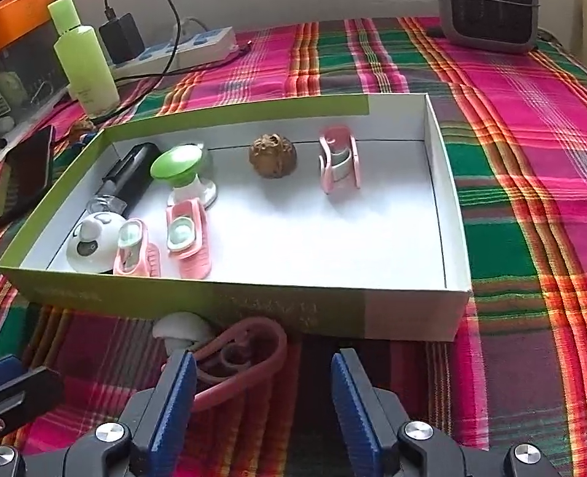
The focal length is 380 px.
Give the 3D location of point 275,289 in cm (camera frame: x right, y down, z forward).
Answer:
(-0.6, 1.8, 13.3)

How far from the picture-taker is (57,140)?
365 mm

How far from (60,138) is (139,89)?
11.8 centimetres

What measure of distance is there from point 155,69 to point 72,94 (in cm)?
15.6

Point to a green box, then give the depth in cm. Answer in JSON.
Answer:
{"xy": [238, 304], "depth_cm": 14.4}

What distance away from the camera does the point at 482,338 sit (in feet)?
0.463

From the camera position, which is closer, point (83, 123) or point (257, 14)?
point (83, 123)

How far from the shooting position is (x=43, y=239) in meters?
0.209

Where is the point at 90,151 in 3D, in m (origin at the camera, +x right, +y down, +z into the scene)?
(-0.152, -0.069, 0.253)

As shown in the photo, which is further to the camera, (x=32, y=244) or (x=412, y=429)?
(x=32, y=244)

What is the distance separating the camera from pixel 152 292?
0.151 metres

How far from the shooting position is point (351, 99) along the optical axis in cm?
22.5

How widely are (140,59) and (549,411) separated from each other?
0.547 metres

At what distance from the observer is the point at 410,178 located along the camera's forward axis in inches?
8.37

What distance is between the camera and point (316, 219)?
203mm

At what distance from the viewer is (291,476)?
117 mm

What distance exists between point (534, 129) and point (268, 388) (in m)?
0.258

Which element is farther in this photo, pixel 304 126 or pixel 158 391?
pixel 304 126
